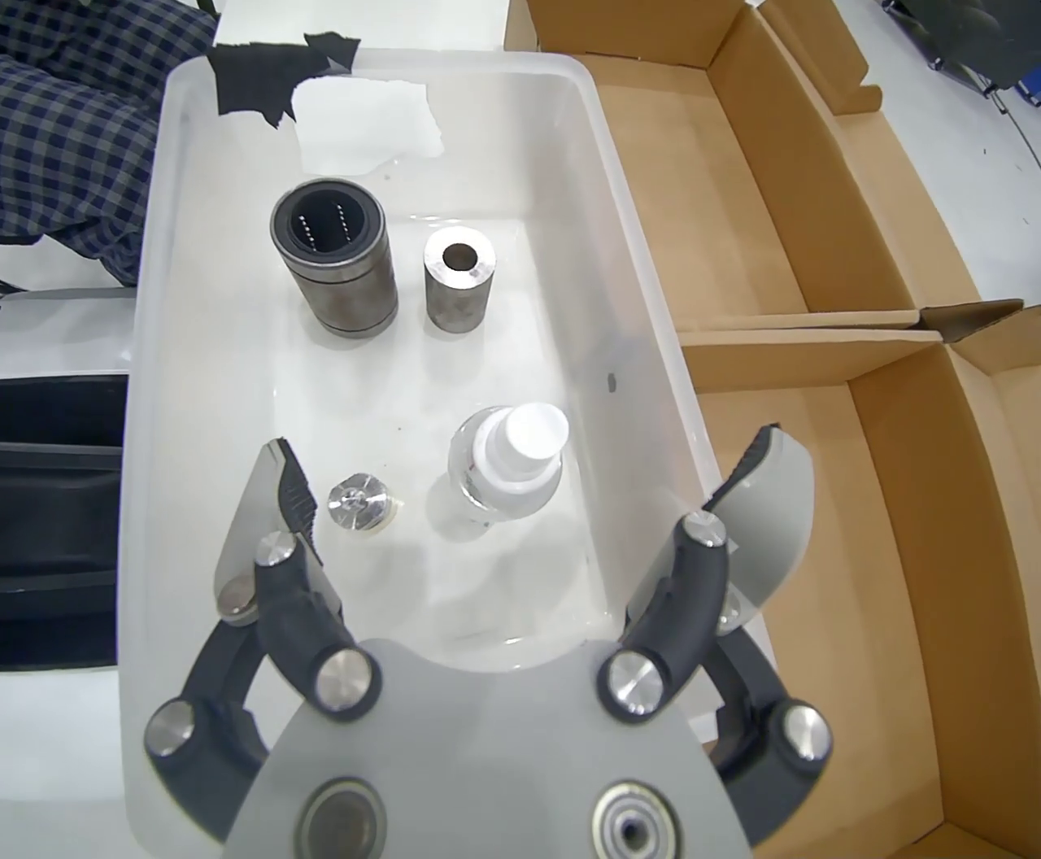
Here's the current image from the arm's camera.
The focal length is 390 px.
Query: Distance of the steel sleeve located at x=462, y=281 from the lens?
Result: approximately 20.0 centimeters
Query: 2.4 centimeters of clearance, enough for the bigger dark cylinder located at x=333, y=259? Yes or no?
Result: no
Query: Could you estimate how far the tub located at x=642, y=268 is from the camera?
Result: approximately 16.1 centimeters
